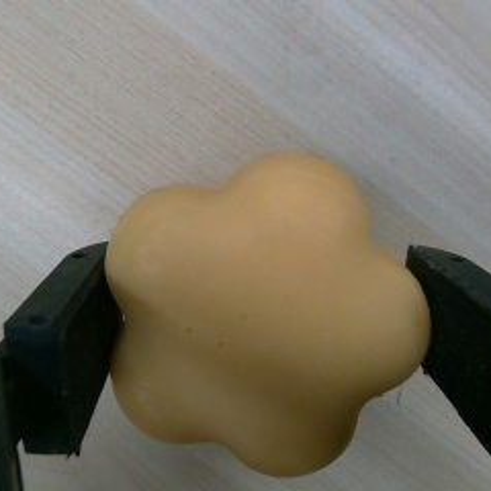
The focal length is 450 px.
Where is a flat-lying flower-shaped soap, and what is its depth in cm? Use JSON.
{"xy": [275, 332], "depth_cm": 7.5}
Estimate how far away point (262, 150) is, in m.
0.132
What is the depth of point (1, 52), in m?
0.130
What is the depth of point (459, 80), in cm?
12.7
